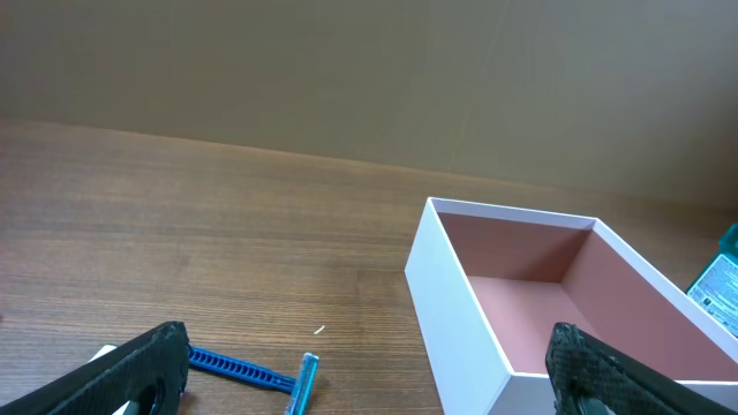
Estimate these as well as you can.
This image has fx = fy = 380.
Query: If you want to line up with the box at pixel x=461, y=334, is it a left or a right move?
Result: Right.
Query: Would moving the gripper 80 mm in its pointing direction leave it still before the box at pixel x=461, y=334? Reply YES or NO.
Result: YES.
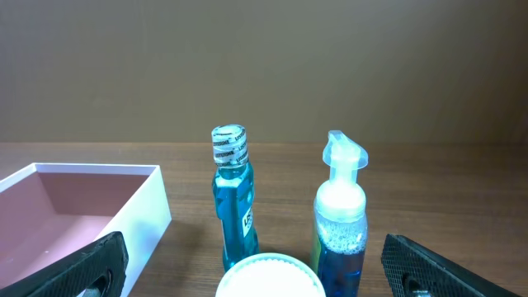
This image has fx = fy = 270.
Query: If you want to line up with the teal bottle at pixel x=233, y=205, is it a left or a right move?
Result: Left.
Query: Would moving the gripper 40 mm in its pointing direction leave it still before the jar at pixel x=268, y=272? Reply YES or NO.
Result: YES.
